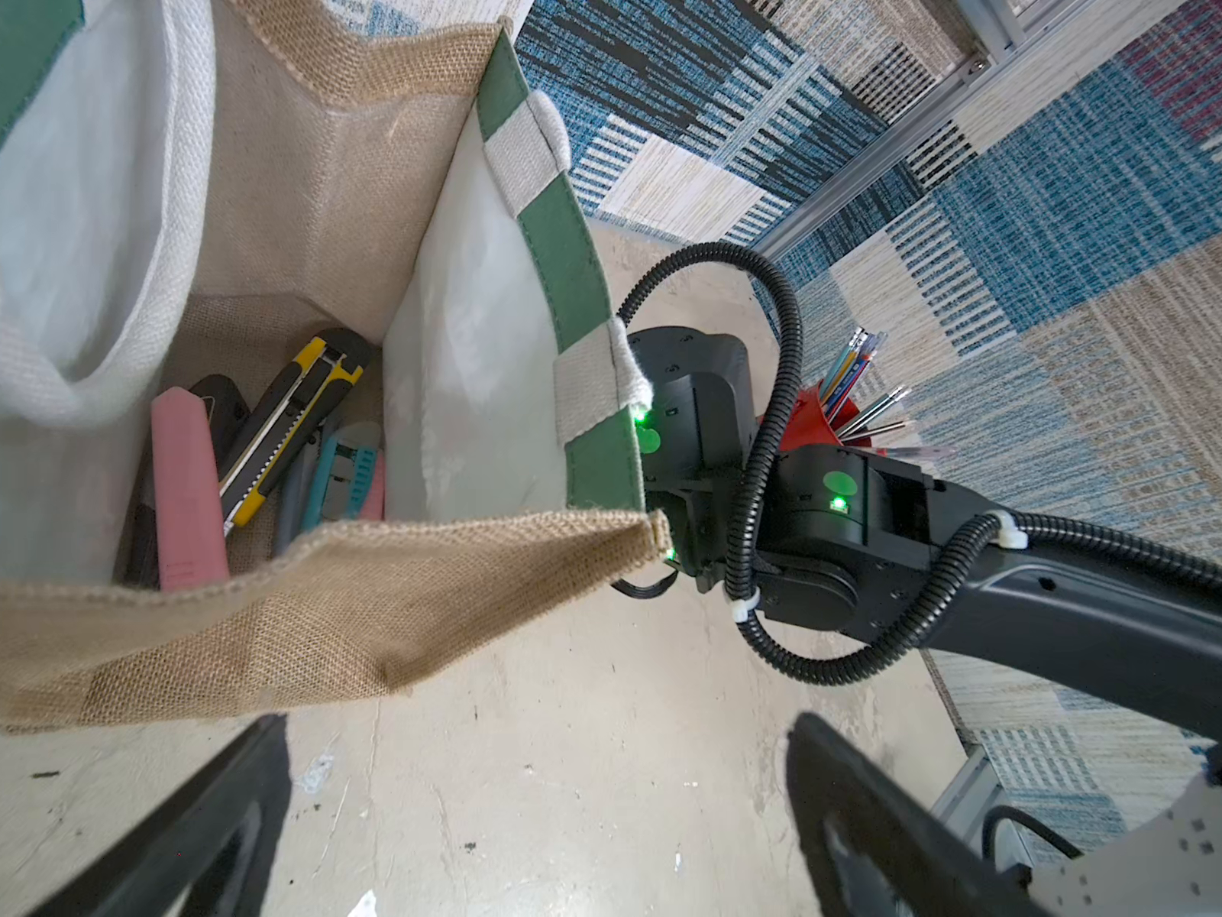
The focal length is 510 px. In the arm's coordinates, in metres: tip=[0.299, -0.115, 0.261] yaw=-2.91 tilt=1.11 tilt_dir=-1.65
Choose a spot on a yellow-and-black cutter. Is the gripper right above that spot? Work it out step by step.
Yellow-and-black cutter: pixel (318, 377)
Spot straight below the gripper: (301, 769)
Error right in the image ~ -0.042 m (as if seen from straight overhead; perspective puts the point's pixel right of the landing spot)
Error up in the image ~ 0.206 m
Image right, in the arm's axes = (cos(yaw), sin(yaw)) = (cos(-2.91), sin(-2.91)) = (-0.973, -0.230)
Image up, in the arm's axes = (-sin(yaw), cos(yaw)) = (0.230, -0.973)
Move = error right * image right + error up * image up = -0.042 * (-0.973, -0.230) + 0.206 * (0.230, -0.973) = (0.088, -0.191) m
New position = tip + move = (0.299, -0.115) + (0.088, -0.191) = (0.387, -0.306) m
Length of the move = sqrt(0.088**2 + (-0.191)**2) = 0.210 m
Lined up (within 0.02 m)? 0.210 >= 0.02, so no
